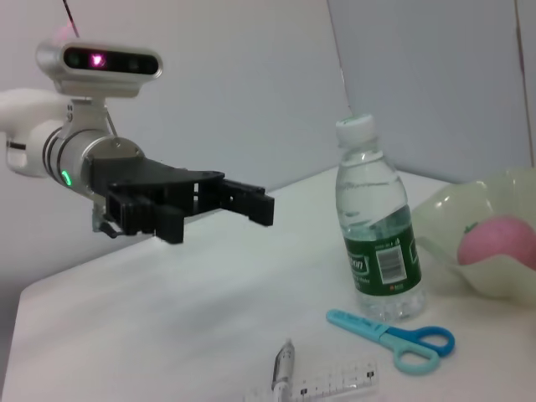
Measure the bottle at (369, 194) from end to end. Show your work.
Actual size ≈ 17.5 cm
Edge pixels: (354, 119), (396, 318)
Apparent size = sqrt((396 - 354)^2 + (318 - 119)^2) = 203 px
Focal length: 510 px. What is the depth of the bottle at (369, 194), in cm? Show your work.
Distance = focal length * actual size / apparent size = 510 * 17.5 / 203 = 44.0 cm
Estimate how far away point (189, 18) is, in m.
0.791
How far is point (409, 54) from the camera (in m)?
0.699
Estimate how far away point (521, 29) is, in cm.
51.6
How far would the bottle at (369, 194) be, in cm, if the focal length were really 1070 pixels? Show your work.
Distance = focal length * actual size / apparent size = 1070 * 17.5 / 203 = 92.2 cm
